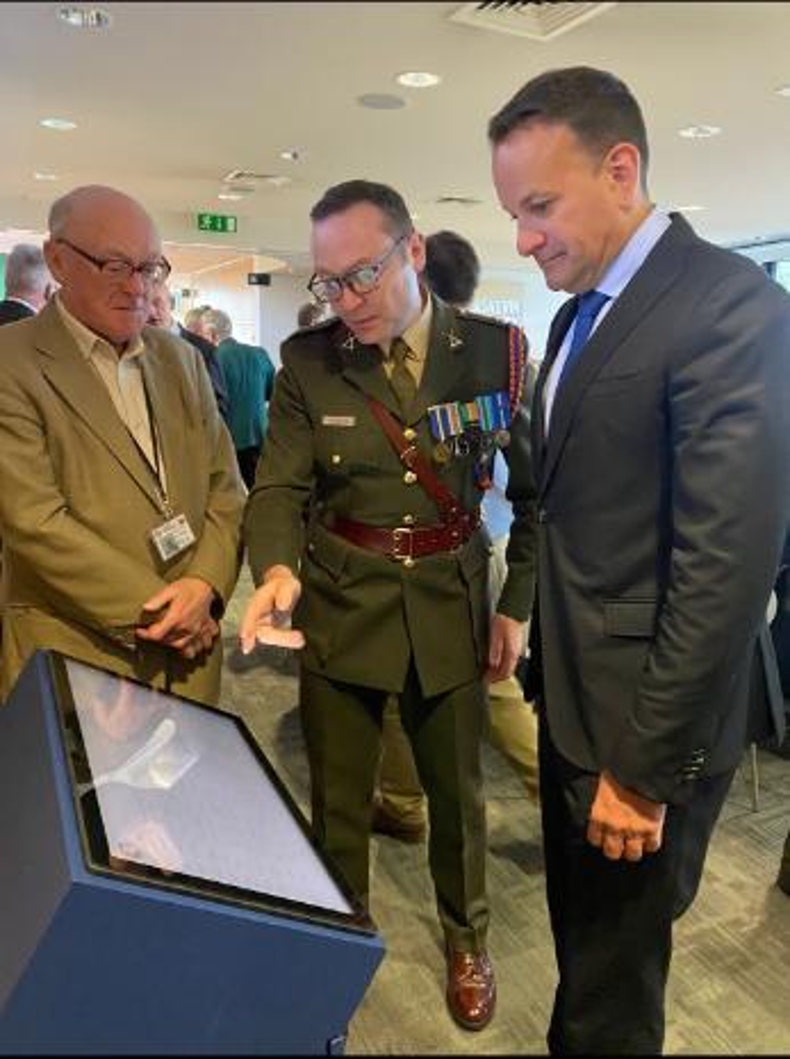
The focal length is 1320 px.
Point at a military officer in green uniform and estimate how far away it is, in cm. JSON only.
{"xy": [392, 549], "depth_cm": 280.0}
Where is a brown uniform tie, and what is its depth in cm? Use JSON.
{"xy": [401, 374], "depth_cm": 278.8}
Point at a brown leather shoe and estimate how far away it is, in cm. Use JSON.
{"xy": [470, 989], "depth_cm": 293.4}
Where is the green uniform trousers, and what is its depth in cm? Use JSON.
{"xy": [438, 775], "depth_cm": 297.5}
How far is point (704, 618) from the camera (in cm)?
208.1
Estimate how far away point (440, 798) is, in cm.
299.9
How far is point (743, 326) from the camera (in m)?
2.025
